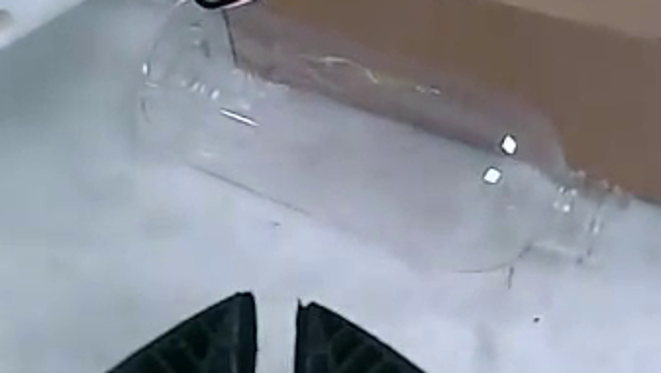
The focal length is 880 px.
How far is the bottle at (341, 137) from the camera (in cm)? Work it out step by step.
True size ≈ 13.0 cm
Endpoints: (146, 66), (597, 230)
Size in the image = √((597 - 146)² + (230 - 66)²) = 480 px
Distance = focal length · true size / size in the image = 880 · 13.0 / 480 = 23.8 cm
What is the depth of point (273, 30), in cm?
23.2
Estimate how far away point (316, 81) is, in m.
0.24
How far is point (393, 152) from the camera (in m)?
0.23
